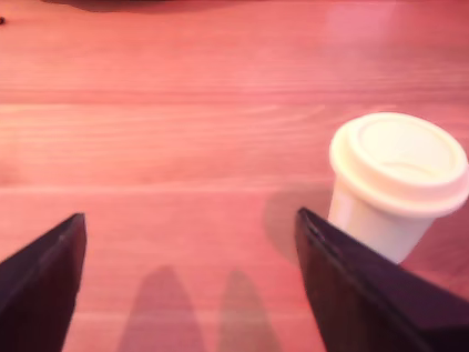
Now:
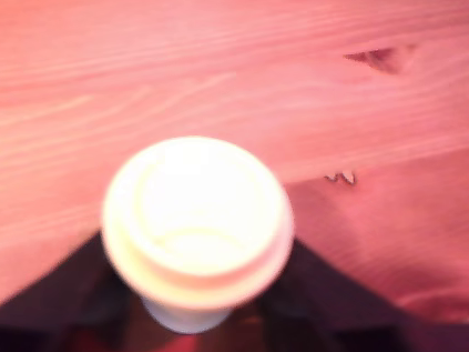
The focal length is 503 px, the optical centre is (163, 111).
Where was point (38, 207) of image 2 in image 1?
[244, 171]
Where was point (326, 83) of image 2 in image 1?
out of view
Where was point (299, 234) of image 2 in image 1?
[456, 222]
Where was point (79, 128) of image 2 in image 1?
[271, 125]
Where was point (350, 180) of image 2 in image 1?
out of view
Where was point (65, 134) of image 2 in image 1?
[261, 128]
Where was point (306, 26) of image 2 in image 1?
[456, 80]
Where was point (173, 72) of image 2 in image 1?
[344, 98]
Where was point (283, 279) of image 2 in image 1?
on the gripper
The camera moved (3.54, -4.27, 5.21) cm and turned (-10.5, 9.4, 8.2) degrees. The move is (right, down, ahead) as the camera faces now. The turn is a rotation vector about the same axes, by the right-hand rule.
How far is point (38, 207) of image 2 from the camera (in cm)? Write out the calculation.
Same point in image 1: (244, 171)
Lens distortion: small
Corrected for the turn = (244, 171) rotated by (10.5, -9.4, -8.2) degrees = (162, 72)
Shift in y = 72 - 207 = -135 px
Pixels from centre = 72 - 111 = -39 px
Depth = (focal length * move down - pixels from centre * move ahead) / shift = (503 * (-4.27) - (-39) * 5.21) / (-135) = (-2147.81 - (-203.19)) / (-135) = -1944.62 / (-135) = 14.4 cm
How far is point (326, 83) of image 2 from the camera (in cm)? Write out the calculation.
Same point in image 1: out of view, so can't triangulate
Depth by eye: about 17.8 cm
